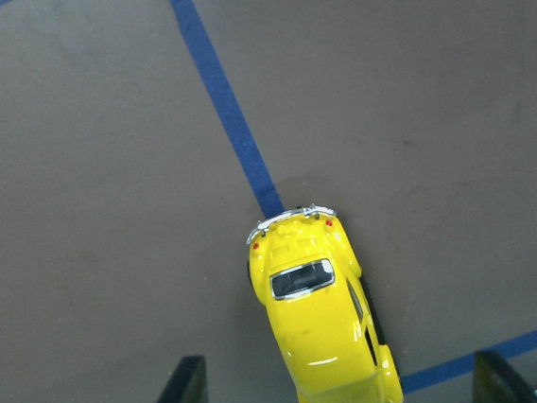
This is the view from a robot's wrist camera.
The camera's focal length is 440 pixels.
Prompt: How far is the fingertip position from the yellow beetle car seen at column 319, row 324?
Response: 2 centimeters

